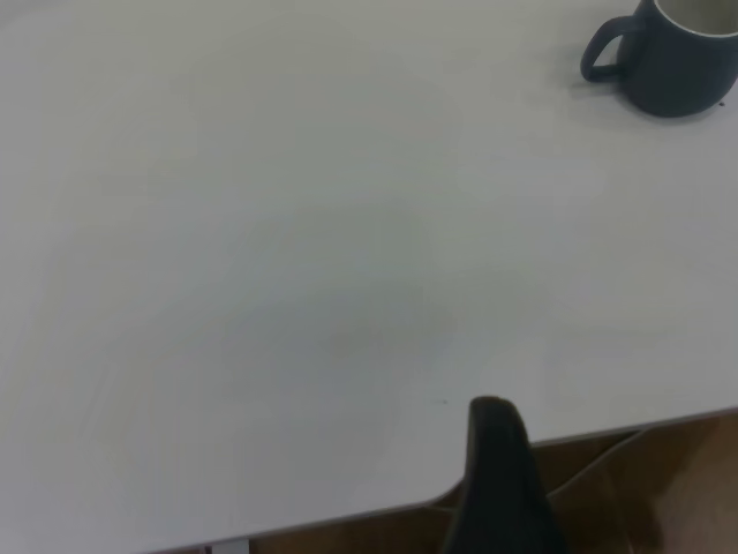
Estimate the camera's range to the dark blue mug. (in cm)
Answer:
around 50.8 cm
